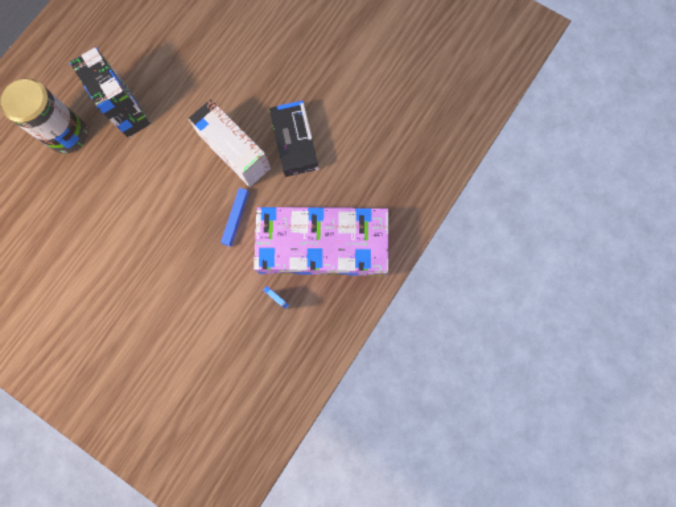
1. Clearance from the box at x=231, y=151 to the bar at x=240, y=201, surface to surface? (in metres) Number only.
0.01
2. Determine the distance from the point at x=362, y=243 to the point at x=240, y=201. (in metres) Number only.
0.20
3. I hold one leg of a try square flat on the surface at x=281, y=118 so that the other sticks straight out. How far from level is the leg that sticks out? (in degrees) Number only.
90
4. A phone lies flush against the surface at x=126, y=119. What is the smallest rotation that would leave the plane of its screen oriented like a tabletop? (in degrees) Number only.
90
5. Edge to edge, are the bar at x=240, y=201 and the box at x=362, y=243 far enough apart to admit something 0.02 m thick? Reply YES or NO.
YES
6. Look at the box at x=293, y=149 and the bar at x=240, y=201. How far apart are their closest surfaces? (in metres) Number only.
0.06
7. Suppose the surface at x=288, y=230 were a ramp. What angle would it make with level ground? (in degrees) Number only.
0
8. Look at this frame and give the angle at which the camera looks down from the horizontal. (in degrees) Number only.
79
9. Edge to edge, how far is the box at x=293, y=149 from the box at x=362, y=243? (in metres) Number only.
0.06
